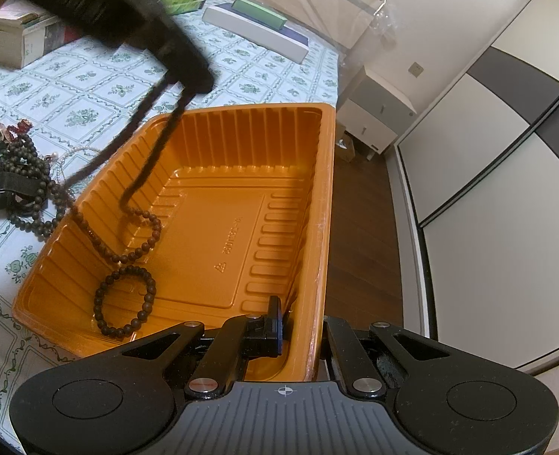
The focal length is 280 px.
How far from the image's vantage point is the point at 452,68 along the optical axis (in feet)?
4.697

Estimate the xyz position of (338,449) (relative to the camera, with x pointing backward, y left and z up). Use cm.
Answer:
(-3.6, -1.0, -3.8)

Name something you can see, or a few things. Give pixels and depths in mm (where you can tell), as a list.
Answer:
- floral tablecloth (80, 83): 323 mm
- tray (323, 203): 139 mm
- necklace (156, 234)
- small bead bracelet (125, 302)

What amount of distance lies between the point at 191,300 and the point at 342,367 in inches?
6.11

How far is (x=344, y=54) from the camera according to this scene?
4.958 feet

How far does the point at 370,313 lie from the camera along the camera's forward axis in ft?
3.472

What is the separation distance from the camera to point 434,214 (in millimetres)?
1249

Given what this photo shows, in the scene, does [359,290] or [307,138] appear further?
[359,290]

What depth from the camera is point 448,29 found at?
1244mm

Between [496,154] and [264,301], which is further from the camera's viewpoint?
[496,154]

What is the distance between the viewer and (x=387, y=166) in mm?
1865

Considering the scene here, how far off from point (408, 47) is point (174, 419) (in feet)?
6.755

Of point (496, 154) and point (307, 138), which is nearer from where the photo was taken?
point (307, 138)

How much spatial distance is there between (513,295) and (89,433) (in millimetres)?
1071

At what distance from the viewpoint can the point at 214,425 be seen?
0.042m

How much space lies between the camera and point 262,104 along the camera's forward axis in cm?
26.3

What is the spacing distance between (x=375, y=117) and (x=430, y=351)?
1738mm

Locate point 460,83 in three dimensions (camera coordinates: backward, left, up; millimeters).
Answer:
(-1407, -1203, 980)
